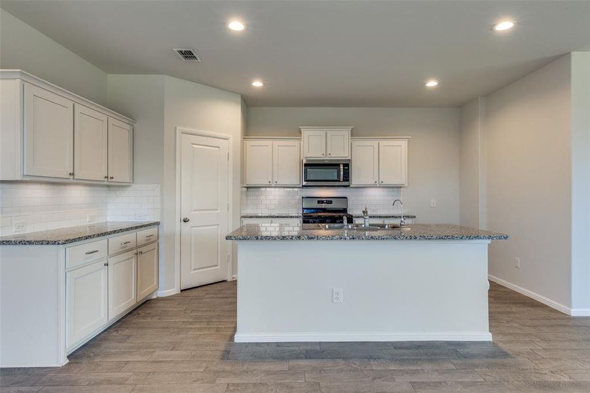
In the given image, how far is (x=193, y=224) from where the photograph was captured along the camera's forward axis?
393 cm

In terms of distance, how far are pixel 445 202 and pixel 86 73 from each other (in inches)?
222

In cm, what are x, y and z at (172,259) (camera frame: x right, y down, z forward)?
(-158, 81, 374)

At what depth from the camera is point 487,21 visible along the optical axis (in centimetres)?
252

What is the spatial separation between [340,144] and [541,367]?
352cm

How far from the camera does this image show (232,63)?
337 centimetres

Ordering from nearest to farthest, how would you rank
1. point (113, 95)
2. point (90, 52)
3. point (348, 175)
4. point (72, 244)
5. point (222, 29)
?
point (72, 244) → point (222, 29) → point (90, 52) → point (113, 95) → point (348, 175)

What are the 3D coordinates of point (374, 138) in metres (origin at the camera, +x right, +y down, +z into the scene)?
(1.33, -0.96, 4.82)

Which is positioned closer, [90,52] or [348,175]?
[90,52]

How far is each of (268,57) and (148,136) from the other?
5.98ft

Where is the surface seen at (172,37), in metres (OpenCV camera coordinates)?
(-1.18, -1.53, 2.80)

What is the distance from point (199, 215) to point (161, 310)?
1.27 metres

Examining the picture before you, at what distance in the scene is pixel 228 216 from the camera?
430cm

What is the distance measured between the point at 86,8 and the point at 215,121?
196 centimetres

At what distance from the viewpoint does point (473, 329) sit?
2.52 metres

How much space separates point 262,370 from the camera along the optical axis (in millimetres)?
2115

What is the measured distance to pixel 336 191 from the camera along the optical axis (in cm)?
511

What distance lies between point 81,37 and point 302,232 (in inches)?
112

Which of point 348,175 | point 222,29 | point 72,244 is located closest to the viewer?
point 72,244

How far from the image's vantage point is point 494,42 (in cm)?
288

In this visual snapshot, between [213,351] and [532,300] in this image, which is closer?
[213,351]

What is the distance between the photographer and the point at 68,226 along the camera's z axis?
2.99 m
